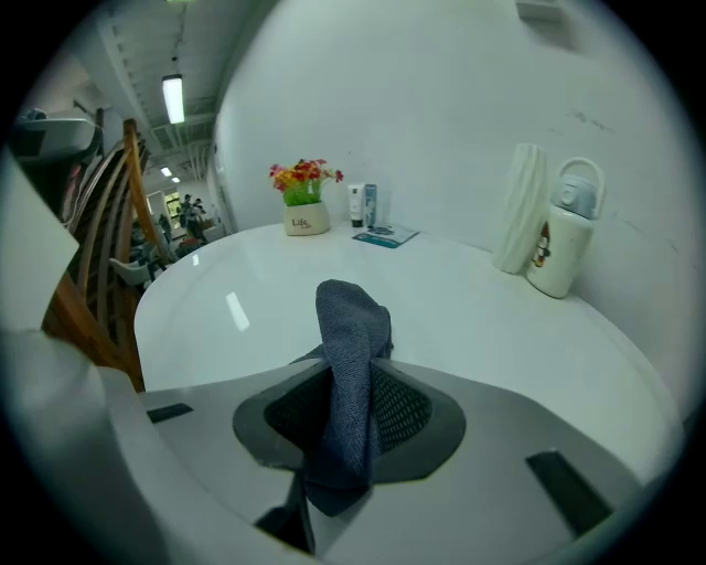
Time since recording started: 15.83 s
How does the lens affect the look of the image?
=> Fisheye distortion with dark corners
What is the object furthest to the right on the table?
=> It is a white bottle with a grey lid and a carrying loop.
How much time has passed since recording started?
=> 15.83 seconds have passed since recording started.
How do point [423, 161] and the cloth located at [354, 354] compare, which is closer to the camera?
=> cloth located at [354, 354]
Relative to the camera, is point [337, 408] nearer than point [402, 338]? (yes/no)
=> yes
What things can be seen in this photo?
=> Table, cloth, gripper, potted flowers, tube, white vase, bottle, lights
